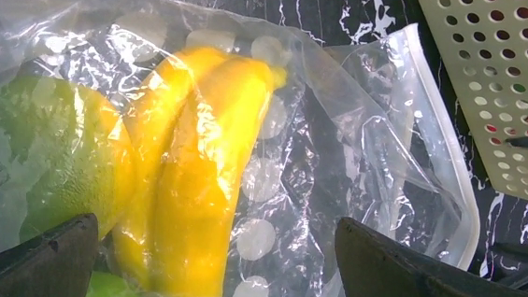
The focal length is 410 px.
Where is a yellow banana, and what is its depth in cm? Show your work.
Location: (218, 126)
Edge pixels: (158, 186), (234, 208)
Size in the image = √((234 − 158)² + (208 − 186)²) = 79 px
Real size ≈ 3.5 cm
Depth = focal length × real size / size in the image = 410 × 3.5 / 79 = 18.2 cm
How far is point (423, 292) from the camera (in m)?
0.086
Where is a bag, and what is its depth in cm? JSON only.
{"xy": [284, 154], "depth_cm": 26.9}
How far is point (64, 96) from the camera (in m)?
0.149
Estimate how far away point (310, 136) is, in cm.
27.5
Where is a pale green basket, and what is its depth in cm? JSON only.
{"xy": [488, 22], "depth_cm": 25.9}
